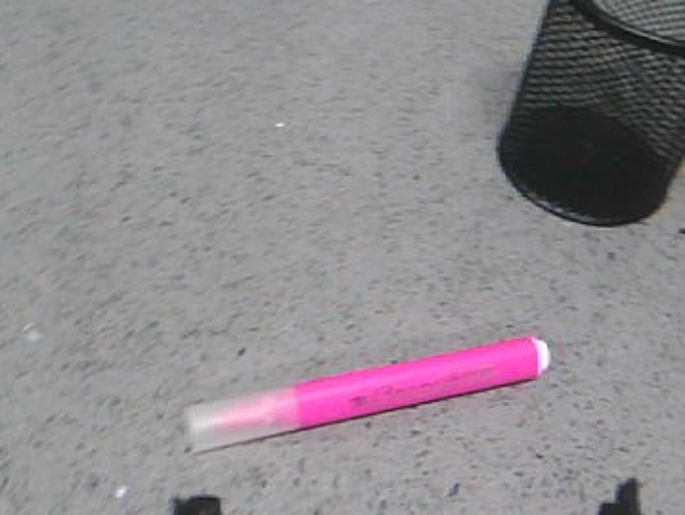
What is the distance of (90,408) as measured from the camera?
31.7 cm

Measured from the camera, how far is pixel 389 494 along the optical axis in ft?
1.011

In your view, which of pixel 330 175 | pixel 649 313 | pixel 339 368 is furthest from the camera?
pixel 330 175

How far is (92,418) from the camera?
315 millimetres

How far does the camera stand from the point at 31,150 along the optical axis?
0.397m

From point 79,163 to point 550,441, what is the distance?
218mm

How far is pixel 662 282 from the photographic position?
1.283ft

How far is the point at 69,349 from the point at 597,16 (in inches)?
8.72

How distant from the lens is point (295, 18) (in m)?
0.488

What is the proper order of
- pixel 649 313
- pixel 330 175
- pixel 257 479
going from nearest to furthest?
1. pixel 257 479
2. pixel 649 313
3. pixel 330 175

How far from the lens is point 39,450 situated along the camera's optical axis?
1.000ft

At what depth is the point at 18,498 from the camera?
11.54 inches

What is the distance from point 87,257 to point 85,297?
0.78 inches

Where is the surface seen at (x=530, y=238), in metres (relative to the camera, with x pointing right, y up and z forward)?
(0.081, 0.008, 0.400)

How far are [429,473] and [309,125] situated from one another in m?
0.182

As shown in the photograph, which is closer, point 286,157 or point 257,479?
point 257,479

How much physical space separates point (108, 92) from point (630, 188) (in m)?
0.231

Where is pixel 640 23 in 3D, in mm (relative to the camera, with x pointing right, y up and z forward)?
(126, 99, 397)

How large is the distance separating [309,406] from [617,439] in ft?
0.372

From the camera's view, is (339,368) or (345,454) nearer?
(345,454)

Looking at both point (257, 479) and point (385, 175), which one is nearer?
point (257, 479)

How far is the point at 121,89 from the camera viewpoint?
431 mm

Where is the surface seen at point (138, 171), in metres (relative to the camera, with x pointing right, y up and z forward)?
(-0.083, 0.035, 0.396)
